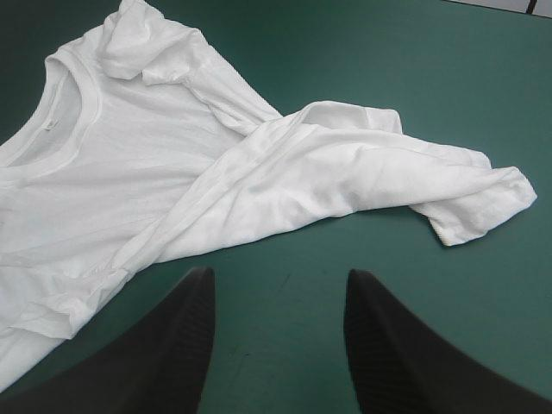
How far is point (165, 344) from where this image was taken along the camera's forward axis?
7.9 centimetres

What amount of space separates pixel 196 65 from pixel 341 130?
0.669 ft

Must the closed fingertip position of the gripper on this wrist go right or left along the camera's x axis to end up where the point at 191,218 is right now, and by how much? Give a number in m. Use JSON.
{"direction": "left", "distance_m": 0.091}

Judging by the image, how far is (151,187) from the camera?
1.567 feet

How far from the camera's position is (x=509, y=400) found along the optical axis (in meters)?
0.063

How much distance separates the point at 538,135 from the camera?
1.519 feet

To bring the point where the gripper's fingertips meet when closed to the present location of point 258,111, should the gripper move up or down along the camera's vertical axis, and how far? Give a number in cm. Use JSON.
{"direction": "up", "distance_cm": 12.2}

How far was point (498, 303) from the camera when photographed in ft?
1.305

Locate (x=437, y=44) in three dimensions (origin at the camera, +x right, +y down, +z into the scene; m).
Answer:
(0.199, -0.175, 0.526)

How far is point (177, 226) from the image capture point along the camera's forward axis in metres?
0.452

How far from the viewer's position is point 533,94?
0.485 meters

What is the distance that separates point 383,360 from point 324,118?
1.390 feet

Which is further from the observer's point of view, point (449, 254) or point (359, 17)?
point (359, 17)

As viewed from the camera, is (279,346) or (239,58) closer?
(279,346)

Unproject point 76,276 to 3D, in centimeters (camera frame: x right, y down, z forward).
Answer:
(-20.4, 9.2, 44.2)

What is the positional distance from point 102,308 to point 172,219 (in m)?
0.111

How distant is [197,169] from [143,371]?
41.8 cm

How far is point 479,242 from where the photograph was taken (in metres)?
0.422

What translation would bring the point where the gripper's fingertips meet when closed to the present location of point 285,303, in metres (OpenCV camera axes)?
(0.009, 0.082, 0.295)

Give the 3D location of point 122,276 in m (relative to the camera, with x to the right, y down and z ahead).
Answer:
(-0.156, 0.091, 0.437)

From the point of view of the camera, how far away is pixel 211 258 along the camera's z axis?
17.45 inches

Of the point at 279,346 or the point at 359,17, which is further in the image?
the point at 359,17

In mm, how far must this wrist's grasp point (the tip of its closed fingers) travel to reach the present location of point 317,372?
302

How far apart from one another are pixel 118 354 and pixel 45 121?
52.4cm

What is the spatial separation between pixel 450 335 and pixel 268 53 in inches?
15.00
